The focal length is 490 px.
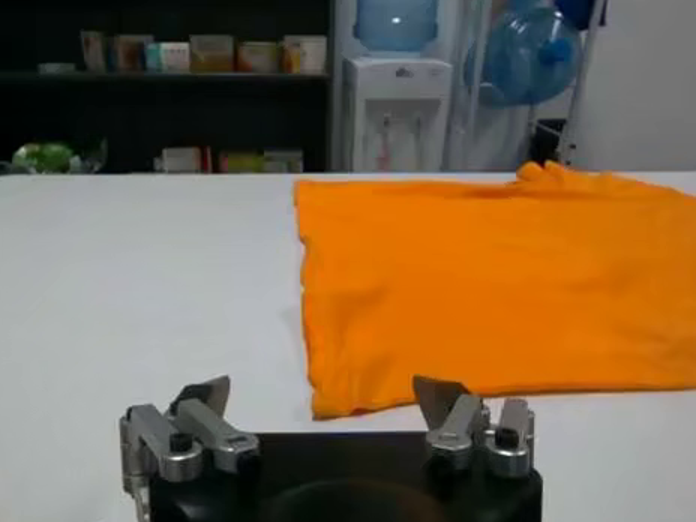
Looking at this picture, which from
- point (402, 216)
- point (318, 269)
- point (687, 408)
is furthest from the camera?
point (402, 216)

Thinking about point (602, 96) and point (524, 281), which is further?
point (602, 96)

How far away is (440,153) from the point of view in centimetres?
165.5

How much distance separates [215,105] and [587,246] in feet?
5.145

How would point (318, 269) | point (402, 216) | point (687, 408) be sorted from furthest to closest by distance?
point (402, 216)
point (318, 269)
point (687, 408)

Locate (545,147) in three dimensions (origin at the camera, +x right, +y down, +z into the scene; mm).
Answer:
(730, -422, 1915)

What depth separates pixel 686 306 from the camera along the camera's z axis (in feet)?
1.393

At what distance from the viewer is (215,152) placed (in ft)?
6.117

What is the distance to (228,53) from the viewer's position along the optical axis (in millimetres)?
1649

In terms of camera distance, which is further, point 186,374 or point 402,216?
point 402,216

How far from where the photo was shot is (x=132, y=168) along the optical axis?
184.9 centimetres

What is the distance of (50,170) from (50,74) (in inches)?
12.10

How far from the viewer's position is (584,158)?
211.8 centimetres

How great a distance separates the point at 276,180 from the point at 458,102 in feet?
4.485

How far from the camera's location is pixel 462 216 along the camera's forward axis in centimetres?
59.0

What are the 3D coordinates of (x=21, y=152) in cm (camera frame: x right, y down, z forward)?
(-109.6, -36.6, 155.8)

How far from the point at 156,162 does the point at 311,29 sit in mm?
735

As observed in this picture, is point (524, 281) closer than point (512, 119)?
Yes

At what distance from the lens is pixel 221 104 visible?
1.795m

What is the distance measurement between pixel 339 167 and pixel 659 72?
1293 mm

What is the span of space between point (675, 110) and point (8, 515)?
247.3 cm

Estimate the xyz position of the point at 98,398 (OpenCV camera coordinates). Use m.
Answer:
(-0.158, 0.086, 0.295)

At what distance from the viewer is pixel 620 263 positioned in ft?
1.623
